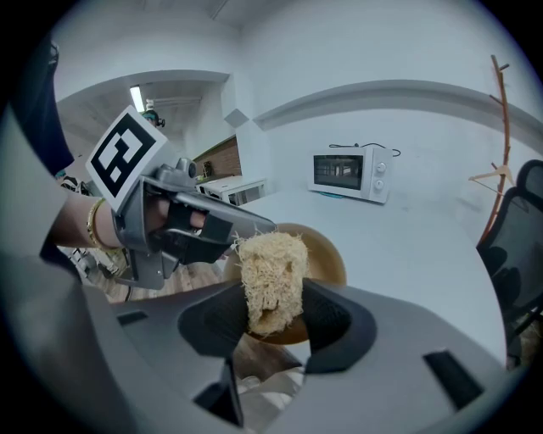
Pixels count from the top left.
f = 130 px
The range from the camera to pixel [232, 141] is 205.0 centimetres.
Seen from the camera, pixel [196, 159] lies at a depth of 381.6 centimetres.
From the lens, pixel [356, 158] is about 49.5 centimetres away.
